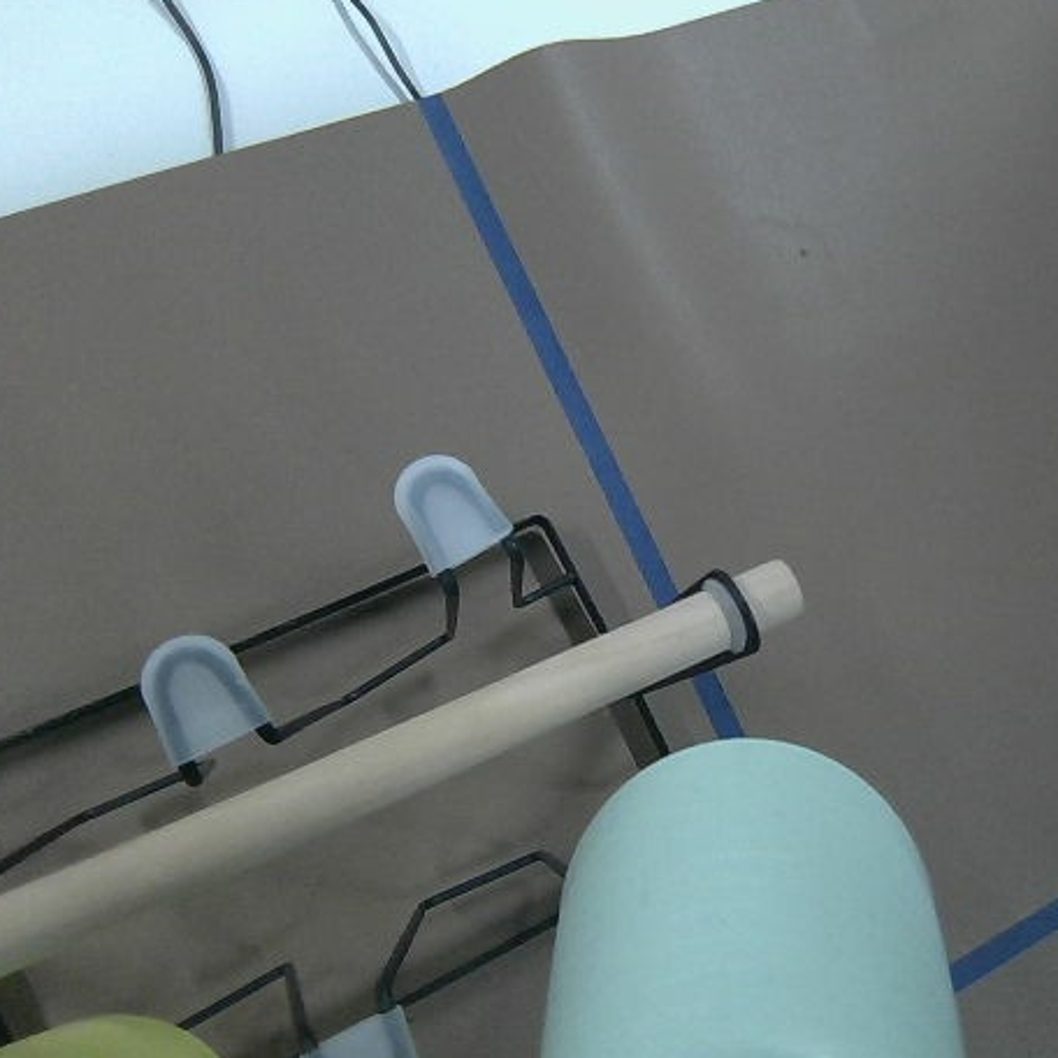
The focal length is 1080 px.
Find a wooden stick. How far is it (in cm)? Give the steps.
Location: (17, 926)
Opposite edges: (312, 764), (339, 826)
Apparent size = sqrt((339 - 312)**2 + (826 - 764)**2) = 68 px
True size ~ 1.2 cm
Distance from the camera = focal length * true size / apparent size = 1080 * 1.2 / 68 = 19.1 cm
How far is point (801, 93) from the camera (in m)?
0.463
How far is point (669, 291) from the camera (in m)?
0.432
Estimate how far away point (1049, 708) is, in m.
0.430
